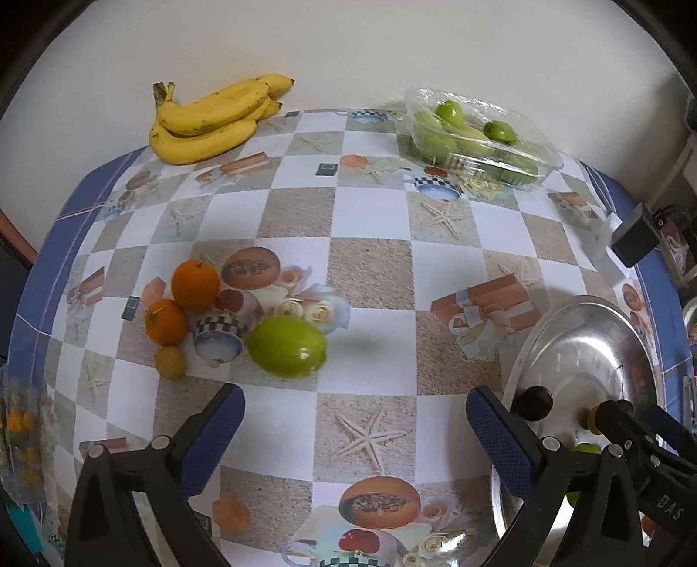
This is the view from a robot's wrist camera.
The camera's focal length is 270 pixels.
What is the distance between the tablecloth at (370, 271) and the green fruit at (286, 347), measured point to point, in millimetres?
91 millimetres
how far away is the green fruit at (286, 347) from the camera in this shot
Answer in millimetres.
151 millimetres
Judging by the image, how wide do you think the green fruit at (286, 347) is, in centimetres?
4.9 centimetres
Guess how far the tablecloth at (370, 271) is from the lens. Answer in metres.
0.206 metres
